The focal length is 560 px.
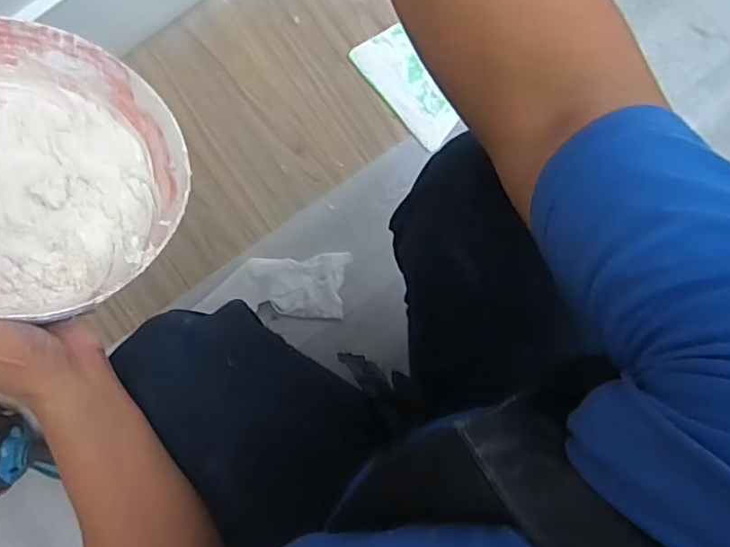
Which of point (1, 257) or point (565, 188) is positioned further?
point (1, 257)

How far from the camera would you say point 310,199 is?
2.452ft

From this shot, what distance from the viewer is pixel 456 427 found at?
0.919 ft

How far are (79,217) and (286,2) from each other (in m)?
0.47

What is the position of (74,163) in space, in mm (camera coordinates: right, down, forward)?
(-222, -84, 404)

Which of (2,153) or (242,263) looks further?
(242,263)

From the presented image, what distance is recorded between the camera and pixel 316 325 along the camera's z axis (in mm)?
744

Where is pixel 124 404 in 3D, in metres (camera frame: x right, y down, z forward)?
(-0.169, 0.092, 0.371)

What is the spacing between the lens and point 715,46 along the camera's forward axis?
794 millimetres

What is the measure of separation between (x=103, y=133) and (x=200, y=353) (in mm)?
187

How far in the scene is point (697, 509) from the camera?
0.19 metres

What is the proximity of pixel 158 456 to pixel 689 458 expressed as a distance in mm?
320

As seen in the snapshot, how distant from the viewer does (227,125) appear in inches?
28.31

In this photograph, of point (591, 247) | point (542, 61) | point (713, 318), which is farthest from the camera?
point (542, 61)

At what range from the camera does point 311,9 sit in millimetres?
739

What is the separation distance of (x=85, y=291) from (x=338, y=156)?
439mm

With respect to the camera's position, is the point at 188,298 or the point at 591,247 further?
the point at 188,298

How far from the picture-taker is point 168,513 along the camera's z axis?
1.228 feet

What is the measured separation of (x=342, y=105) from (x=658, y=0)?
1.395 feet

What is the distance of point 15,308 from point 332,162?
473 millimetres

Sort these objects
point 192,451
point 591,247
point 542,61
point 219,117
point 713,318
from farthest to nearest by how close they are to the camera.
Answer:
point 219,117
point 192,451
point 542,61
point 591,247
point 713,318

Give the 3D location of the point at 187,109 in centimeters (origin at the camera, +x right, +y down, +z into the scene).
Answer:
(-23.0, -21.2, 70.1)

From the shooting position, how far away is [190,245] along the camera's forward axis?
71.7 cm
